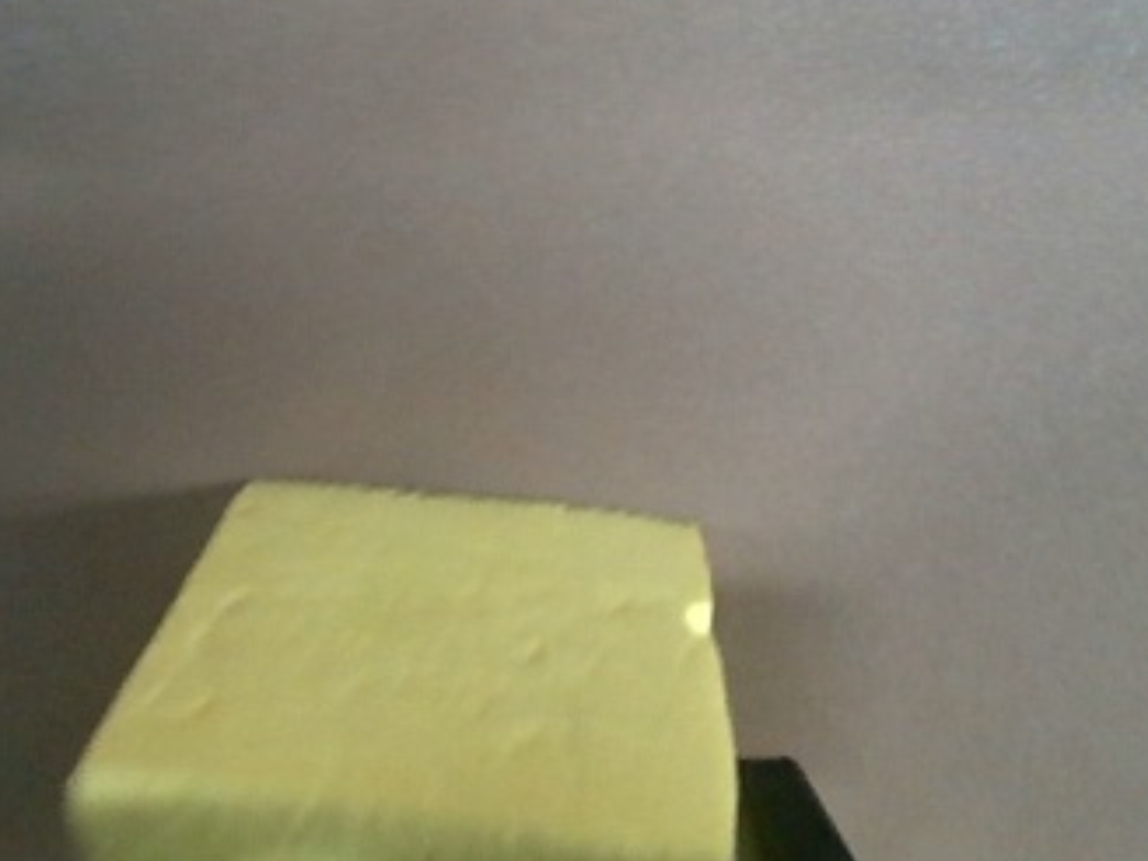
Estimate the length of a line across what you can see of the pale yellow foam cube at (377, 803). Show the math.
Actual size ~ 5.9 cm
Edge pixels: (71, 803), (733, 803)
Apparent size = 733 - 71 = 662 px
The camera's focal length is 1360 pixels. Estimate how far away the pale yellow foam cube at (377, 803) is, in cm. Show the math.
Distance from the camera = focal length * actual size / apparent size = 1360 * 5.9 / 662 = 12.1 cm
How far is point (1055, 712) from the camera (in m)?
0.17
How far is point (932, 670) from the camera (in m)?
0.17
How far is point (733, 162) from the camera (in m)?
0.16
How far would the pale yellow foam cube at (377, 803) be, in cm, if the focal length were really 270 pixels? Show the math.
Distance from the camera = focal length * actual size / apparent size = 270 * 5.9 / 662 = 2.4 cm
